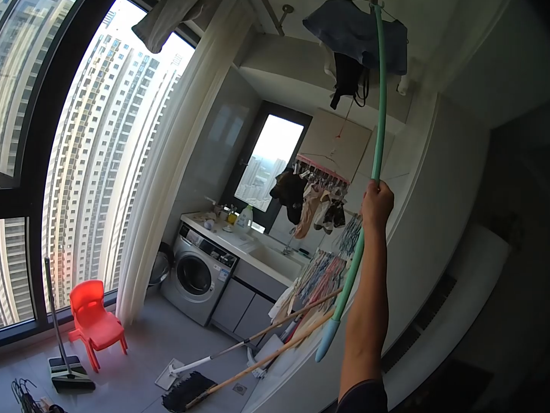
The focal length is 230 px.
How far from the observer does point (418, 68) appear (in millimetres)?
1048

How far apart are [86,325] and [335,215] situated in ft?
5.113

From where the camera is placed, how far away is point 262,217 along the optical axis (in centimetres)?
224.2

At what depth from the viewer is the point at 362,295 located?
1.282 ft

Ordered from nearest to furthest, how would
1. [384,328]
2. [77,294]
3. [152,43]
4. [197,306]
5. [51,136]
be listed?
[384,328]
[152,43]
[51,136]
[77,294]
[197,306]

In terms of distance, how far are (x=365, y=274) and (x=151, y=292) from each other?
2.114 meters

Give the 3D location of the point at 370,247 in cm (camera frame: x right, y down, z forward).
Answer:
(18.2, 7.5, 41.3)

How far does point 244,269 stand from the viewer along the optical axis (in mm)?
1808

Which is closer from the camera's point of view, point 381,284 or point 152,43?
point 381,284

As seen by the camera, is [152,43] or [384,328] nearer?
[384,328]

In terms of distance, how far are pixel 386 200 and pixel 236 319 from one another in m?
1.804

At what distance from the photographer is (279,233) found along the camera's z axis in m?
2.340

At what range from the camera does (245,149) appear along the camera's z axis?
235.2 centimetres

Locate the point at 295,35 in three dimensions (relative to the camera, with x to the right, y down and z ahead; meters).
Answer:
(0.170, -1.081, 1.195)

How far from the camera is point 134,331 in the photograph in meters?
1.396

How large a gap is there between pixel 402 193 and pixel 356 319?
60.7 centimetres

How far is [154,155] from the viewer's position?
1132 millimetres

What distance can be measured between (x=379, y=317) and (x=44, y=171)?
4.227 feet

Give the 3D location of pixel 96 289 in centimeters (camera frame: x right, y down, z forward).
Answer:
(-107.6, 51.4, 104.9)

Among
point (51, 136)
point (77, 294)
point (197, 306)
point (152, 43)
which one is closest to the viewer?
point (152, 43)

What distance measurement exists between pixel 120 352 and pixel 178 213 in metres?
1.260

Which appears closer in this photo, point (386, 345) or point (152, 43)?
point (152, 43)

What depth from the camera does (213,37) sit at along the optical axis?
1017mm
